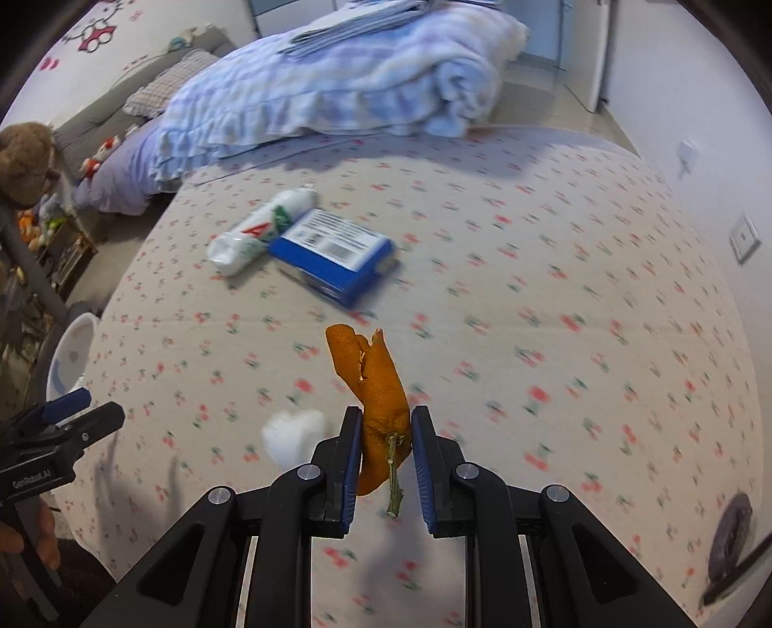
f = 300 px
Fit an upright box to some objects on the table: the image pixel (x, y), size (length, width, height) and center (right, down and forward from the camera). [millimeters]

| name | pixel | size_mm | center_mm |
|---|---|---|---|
| blue box | [338, 258] | [91, 62, 23] | [-43, -44, 227] |

